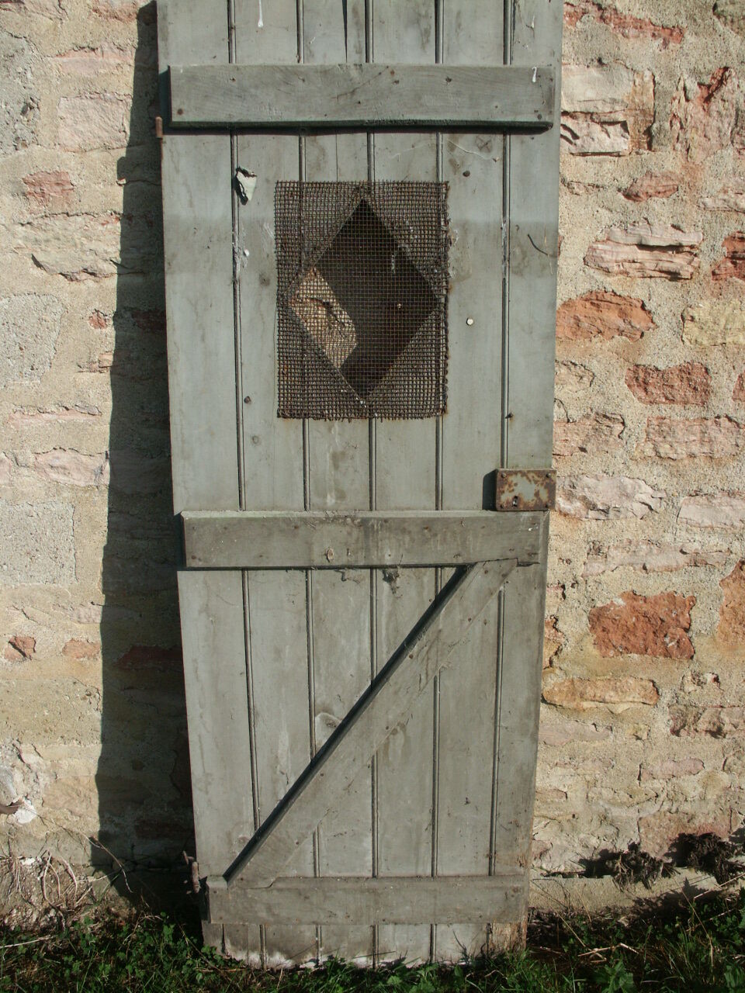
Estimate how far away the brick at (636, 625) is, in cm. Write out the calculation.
Opposite edges: (589, 622), (690, 625)
Actual span ≈ 24.1 cm
Span in pixels = sqrt((690 - 589)^2 + (625 - 622)^2) = 101 px
Focal length ≈ 800 px
Distance from the camera = focal length * actual span / span in pixels = 800 * 24.1 / 101 = 190.9 cm
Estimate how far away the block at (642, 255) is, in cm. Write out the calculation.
Opposite edges: (586, 250), (698, 260)
Actual span ≈ 23.2 cm
Span in pixels = sqrt((698 - 586)^2 + (260 - 250)^2) = 112 px
Distance from the camera = focal length * actual span / span in pixels = 800 * 23.2 / 112 = 165.7 cm
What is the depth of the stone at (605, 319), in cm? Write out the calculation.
Opposite edges: (556, 314), (651, 316)
Actual span ≈ 20.1 cm
Span in pixels = sqrt((651 - 556)^2 + (316 - 314)^2) = 95 px
Distance from the camera = focal length * actual span / span in pixels = 800 * 20.1 / 95 = 169.3 cm
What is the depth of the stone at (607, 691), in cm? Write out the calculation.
Opposite edges: (542, 695), (658, 694)
Actual span ≈ 28.3 cm
Span in pixels = sqrt((658 - 542)^2 + (695 - 694)^2) = 116 px
Distance from the camera = focal length * actual span / span in pixels = 800 * 28.3 / 116 = 195.2 cm
